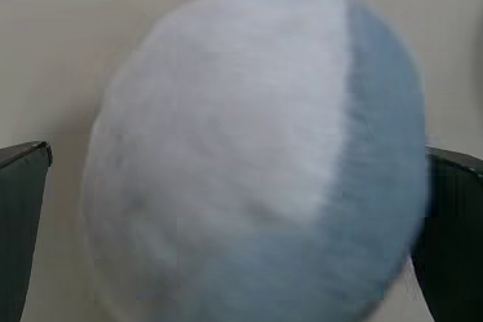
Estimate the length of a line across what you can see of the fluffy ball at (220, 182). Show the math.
True span ≈ 5.9 cm
Edges: (83, 182), (428, 182)
Span in the image = 428 − 83 = 345 px
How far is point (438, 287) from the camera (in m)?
0.076
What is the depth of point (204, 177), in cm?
7.4
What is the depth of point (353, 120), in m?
0.073
